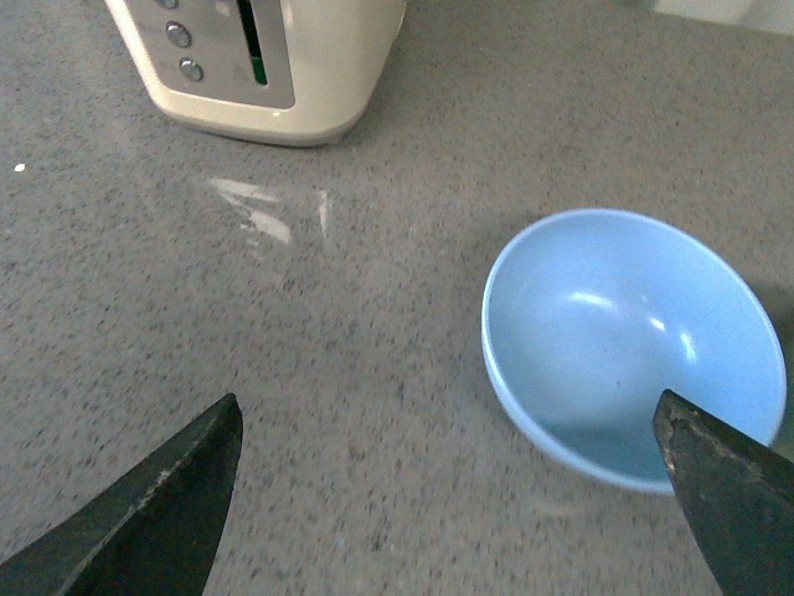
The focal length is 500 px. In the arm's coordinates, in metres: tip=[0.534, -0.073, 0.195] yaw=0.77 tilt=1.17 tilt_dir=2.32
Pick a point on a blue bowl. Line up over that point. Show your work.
Blue bowl: pixel (611, 309)
Spot straight below the gripper: (391, 551)
Offset right in the picture ≈ 0.116 m
Offset up in the picture ≈ 0.116 m
Picture right, in the arm's axes = (cos(yaw), sin(yaw)) = (cos(0.77), sin(0.77)) = (0.718, 0.696)
Picture up, in the arm's axes = (-sin(yaw), cos(yaw)) = (-0.696, 0.718)
Move = offset right × picture right + offset up × picture up = 0.116 × (0.718, 0.696) + 0.116 × (-0.696, 0.718) = (0.003, 0.164) m
Target = tip + move = (0.534, -0.073) + (0.003, 0.164) = (0.537, 0.091) m
Distance to move = √(0.003² + 0.164²) = 0.164 m
Lined up to begin with (within 0.02 m)? 0.164 ≥ 0.02, so no
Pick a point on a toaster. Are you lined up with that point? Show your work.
Toaster: pixel (266, 71)
Spot straight below the gripper: (391, 551)
Offset right in the picture ≈ -0.078 m
Offset up in the picture ≈ 0.214 m
Picture right, in the arm's axes = (cos(yaw), sin(yaw)) = (cos(0.77), sin(0.77)) = (0.718, 0.696)
Picture up, in the arm's axes = (-sin(yaw), cos(yaw)) = (-0.696, 0.718)
Move = offset right × picture right + offset up × picture up = -0.078 × (0.718, 0.696) + 0.214 × (-0.696, 0.718) = (-0.205, 0.099) m
Target = tip + move = (0.534, -0.073) + (-0.205, 0.099) = (0.329, 0.026) m
Distance to move = √((-0.205)² + 0.099²) = 0.228 m
Lined up (within 0.02 m)? 0.228 ≥ 0.02, so no
